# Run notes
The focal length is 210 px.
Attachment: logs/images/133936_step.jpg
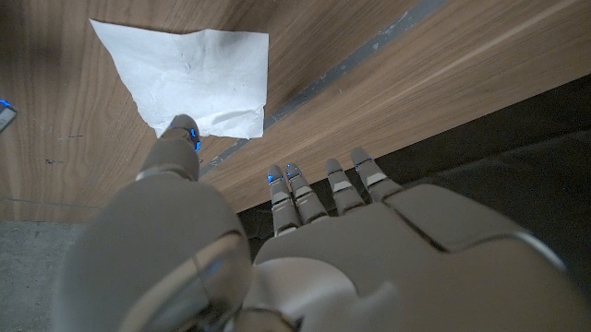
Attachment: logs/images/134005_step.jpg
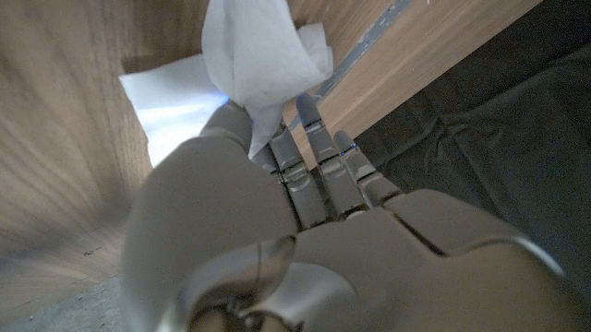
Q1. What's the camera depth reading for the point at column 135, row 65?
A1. 0.089 metres.

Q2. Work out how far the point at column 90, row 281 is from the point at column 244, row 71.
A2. 0.675 metres.

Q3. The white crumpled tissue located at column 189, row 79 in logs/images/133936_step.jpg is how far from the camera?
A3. 0.222 metres.

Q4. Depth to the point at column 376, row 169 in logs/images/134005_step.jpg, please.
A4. 0.450 metres.

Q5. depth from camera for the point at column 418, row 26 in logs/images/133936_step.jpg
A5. 0.203 metres.

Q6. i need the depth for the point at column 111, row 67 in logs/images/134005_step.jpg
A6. 0.086 metres.

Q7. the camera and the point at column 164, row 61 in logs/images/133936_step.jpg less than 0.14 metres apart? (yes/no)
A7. No.

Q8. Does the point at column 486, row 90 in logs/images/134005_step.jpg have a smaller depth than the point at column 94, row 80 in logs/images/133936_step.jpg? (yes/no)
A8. No.

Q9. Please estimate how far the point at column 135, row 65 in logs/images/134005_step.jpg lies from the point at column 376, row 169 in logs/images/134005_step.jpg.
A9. 0.444 metres.

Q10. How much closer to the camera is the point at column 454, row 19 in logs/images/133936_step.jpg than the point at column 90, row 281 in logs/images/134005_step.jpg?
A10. 0.293 metres.

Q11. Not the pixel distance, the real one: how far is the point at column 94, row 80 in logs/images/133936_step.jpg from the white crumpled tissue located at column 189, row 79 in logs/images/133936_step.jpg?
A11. 0.103 metres.

